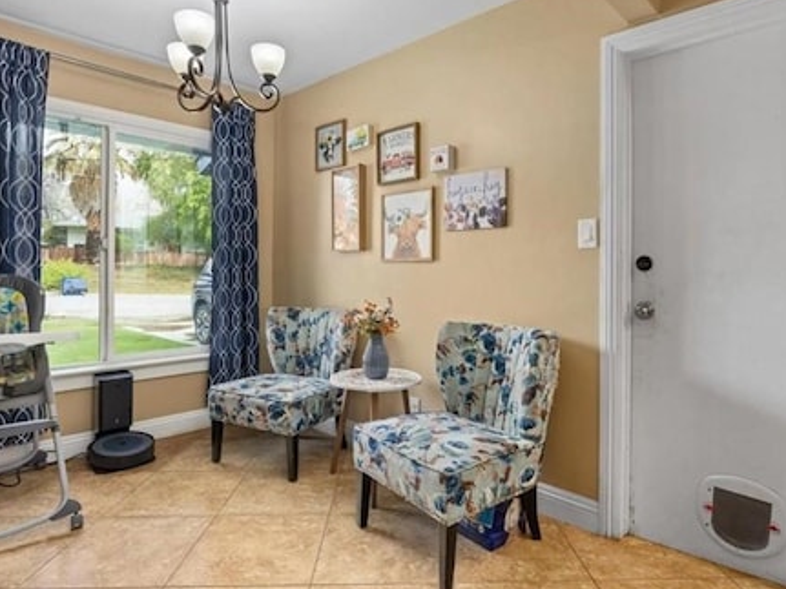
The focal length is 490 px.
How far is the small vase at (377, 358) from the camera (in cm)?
257.8
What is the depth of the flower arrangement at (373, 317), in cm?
260.2
